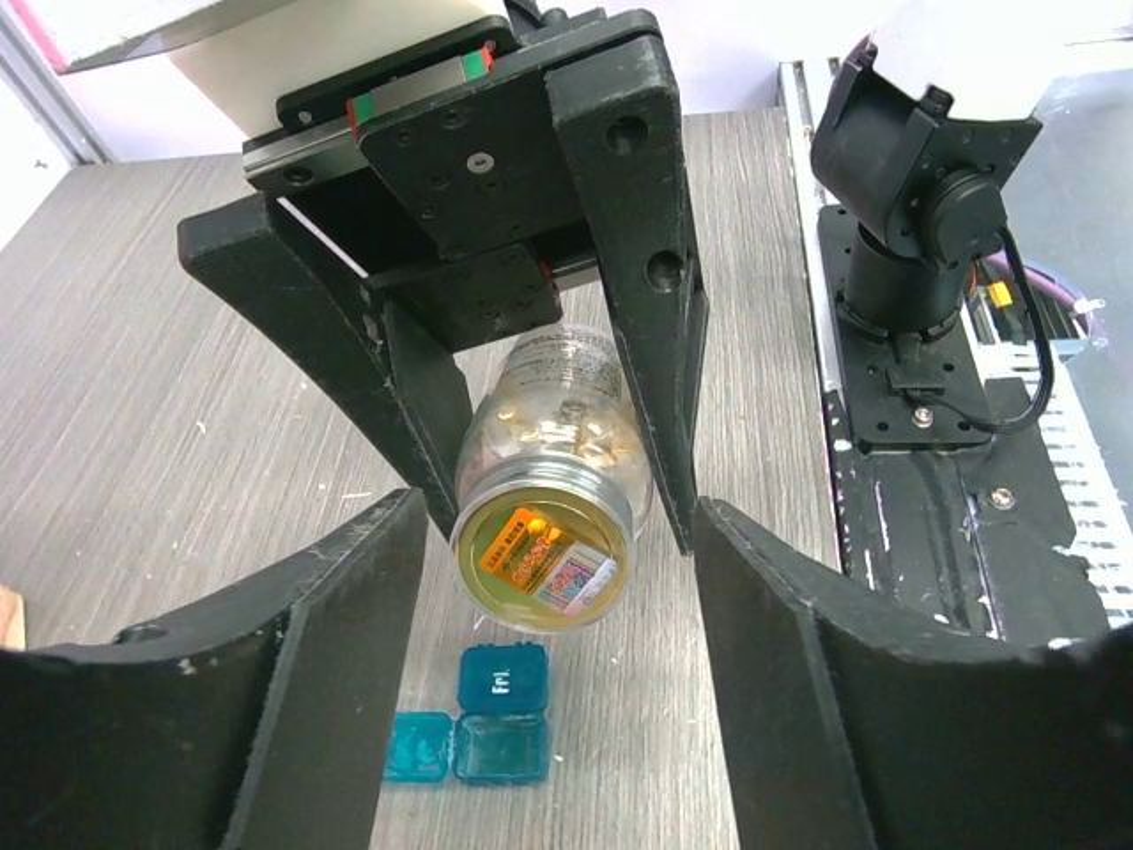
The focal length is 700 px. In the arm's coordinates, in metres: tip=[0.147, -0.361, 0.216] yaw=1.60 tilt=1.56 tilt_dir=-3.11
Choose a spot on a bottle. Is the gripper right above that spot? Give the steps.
Bottle: at (553, 468)
Spot straight below the gripper: (556, 506)
Offset right in the image ≈ 0.001 m
Offset up in the image ≈ 0.004 m
Image right, in the arm's axes = (cos(yaw), sin(yaw)) = (cos(1.60), sin(1.60)) = (-0.029, 1.000)
Image up, in the arm's axes = (-sin(yaw), cos(yaw)) = (-1.000, -0.029)
Move = offset right × image right + offset up × image up = 0.001 × (-0.029, 1.000) + 0.004 × (-1.000, -0.029) = (-0.004, 0.001) m
Target = tip + move = (0.147, -0.361) + (-0.004, 0.001) = (0.143, -0.360) m
Length of the move = √((-0.004)² + 0.001²) = 0.004 m
Lined up (within 0.02 m)? 0.004 < 0.02, so yes
